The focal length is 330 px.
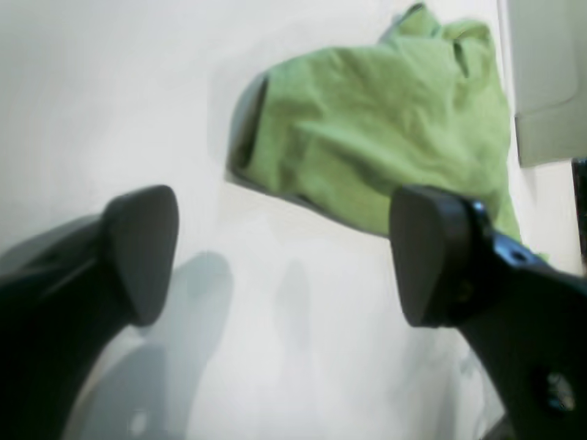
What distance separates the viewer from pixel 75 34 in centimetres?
11.8

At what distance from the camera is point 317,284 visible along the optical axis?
0.19m

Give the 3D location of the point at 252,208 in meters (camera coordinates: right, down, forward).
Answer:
(-0.020, -0.006, 0.165)

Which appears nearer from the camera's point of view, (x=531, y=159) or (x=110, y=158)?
(x=110, y=158)

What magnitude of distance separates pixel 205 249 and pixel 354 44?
0.608 feet

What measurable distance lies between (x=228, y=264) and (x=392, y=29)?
0.807 feet

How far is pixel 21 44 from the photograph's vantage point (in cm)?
10.7

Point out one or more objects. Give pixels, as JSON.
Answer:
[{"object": "t-shirt", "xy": [376, 134]}]

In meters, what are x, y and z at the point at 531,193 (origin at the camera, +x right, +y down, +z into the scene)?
(0.500, -0.056, 0.699)

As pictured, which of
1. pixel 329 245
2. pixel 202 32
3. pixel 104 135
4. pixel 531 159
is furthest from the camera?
pixel 531 159

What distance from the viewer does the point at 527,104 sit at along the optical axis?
0.68m

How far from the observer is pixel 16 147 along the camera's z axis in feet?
0.34

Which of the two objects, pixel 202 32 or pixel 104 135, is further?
pixel 202 32

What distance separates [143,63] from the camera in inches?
5.26

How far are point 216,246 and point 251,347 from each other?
50 mm

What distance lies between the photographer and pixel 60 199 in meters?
0.11

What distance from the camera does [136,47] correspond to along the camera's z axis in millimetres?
133
